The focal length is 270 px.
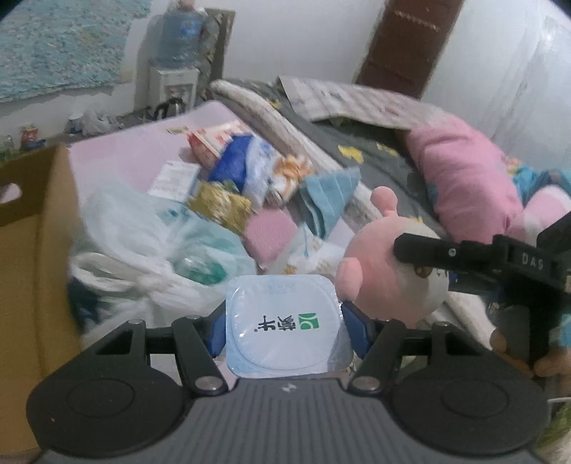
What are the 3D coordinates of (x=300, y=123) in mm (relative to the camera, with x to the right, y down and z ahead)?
(27, -285, 570)

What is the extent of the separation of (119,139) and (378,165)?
61.0 centimetres

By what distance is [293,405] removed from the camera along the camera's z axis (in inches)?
2.11

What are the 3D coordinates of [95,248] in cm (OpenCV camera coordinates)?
(-16.6, 0.1, 18.6)

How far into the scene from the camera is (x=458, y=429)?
38 millimetres

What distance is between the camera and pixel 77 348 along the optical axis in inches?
6.62

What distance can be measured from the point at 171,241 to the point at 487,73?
271.5 cm

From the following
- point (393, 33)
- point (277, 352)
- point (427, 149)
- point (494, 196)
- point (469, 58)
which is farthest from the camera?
point (393, 33)

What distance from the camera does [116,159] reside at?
1.421 feet

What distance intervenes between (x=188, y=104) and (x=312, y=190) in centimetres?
146.6

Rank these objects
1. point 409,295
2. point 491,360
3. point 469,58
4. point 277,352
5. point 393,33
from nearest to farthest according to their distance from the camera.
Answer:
1. point 491,360
2. point 277,352
3. point 409,295
4. point 469,58
5. point 393,33

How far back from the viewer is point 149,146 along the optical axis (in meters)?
0.485

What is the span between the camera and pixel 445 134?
0.576 metres

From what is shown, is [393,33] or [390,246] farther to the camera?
[393,33]

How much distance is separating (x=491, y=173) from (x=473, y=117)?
2.094m

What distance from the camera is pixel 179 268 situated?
22.2 centimetres

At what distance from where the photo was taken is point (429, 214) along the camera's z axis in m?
0.532

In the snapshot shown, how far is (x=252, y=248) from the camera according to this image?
35.4cm

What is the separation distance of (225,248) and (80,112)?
1.794m

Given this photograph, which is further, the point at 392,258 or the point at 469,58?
the point at 469,58

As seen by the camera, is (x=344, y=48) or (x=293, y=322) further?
(x=344, y=48)

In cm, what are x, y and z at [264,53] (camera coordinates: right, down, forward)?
(-18.2, -149.9, 166.9)

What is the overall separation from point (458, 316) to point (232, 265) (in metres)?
0.356
